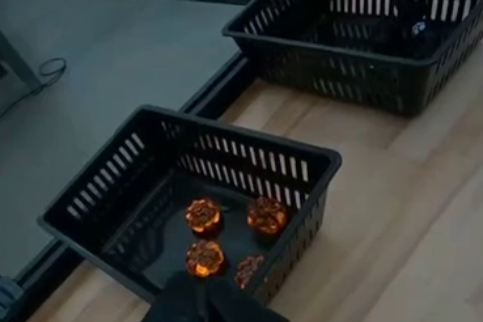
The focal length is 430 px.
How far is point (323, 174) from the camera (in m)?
0.200
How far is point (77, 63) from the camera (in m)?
2.444
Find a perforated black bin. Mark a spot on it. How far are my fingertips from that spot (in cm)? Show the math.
Where the fingertips would meet: at (218, 297), depth: about 11.0 cm
Perforated black bin: at (373, 35), depth: about 31.9 cm
Forward = object depth - fingertip depth = 31.9 - 11.0 = 20.9 cm
Right of the fingertips: about 13.7 cm
Down from the fingertips: about -16.2 cm
Total distance = sqrt(forward^2 + right^2 + down^2) = sqrt(20.9^2 + 13.7^2 + (-16.2)^2) = 29.8 cm
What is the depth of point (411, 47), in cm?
29.2
